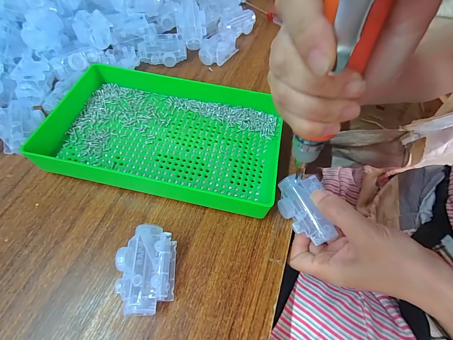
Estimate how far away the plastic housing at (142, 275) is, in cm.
19.9
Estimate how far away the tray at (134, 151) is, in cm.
26.9
